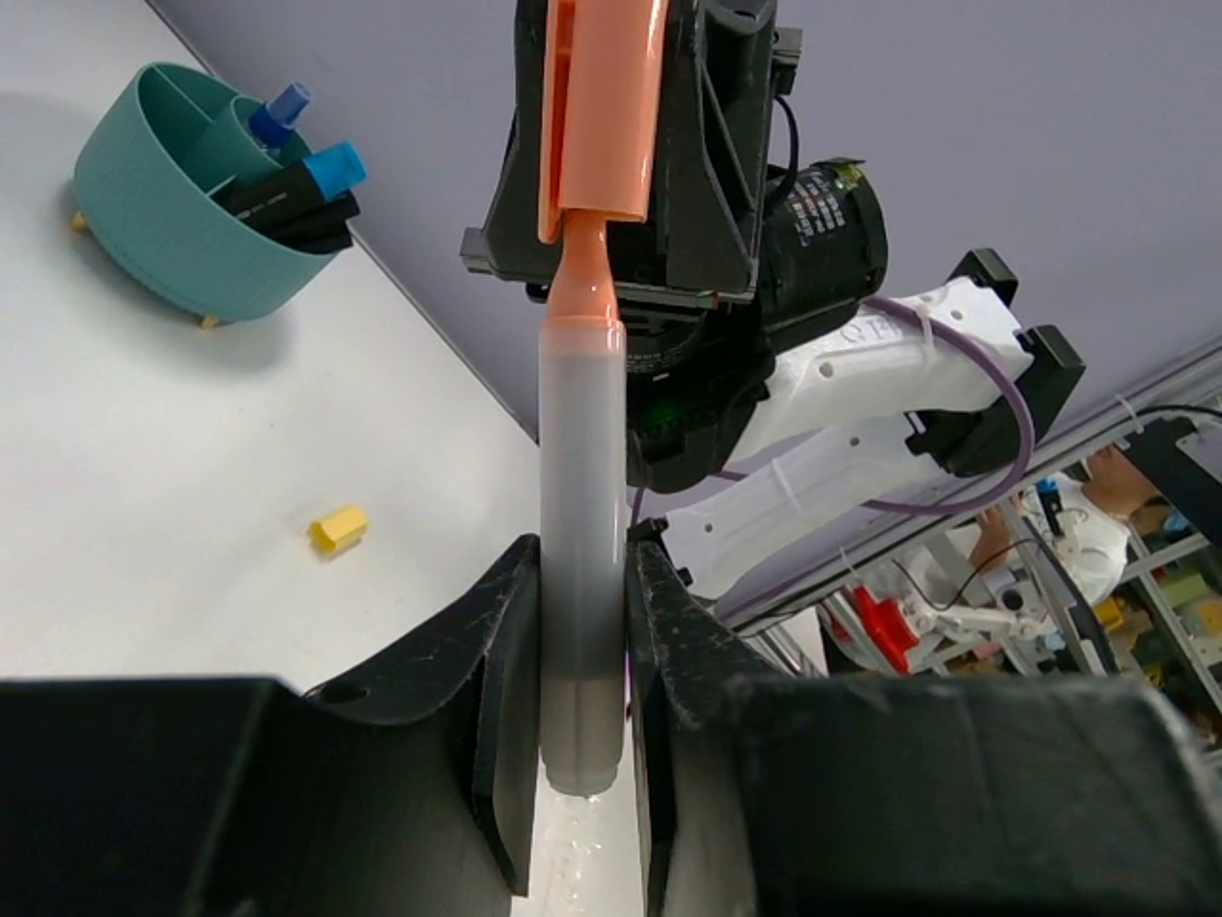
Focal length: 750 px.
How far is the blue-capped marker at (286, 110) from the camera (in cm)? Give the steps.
Real span ≈ 4.5 cm
Endpoints: (258, 139), (308, 89)
Span in pixels = sqrt((308 - 258)^2 + (139 - 89)^2) = 71 px
Distance from the camera = focal length * real span / span in pixels = 750 * 4.5 / 71 = 47.5 cm
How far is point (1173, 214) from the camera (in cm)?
69.0
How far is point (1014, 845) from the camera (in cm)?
3.0
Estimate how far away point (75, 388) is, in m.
0.399
